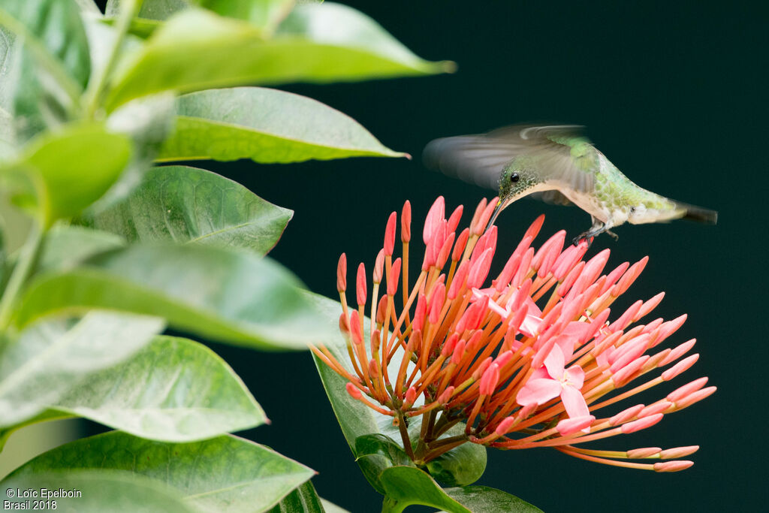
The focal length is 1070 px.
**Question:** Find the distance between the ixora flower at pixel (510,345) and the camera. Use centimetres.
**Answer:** 24.5 centimeters.

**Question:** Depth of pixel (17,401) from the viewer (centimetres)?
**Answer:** 19.1 centimeters.

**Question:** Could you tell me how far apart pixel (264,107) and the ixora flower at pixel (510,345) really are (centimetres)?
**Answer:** 7.8 centimeters.

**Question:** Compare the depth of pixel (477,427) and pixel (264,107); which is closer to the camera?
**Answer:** Pixel (264,107).

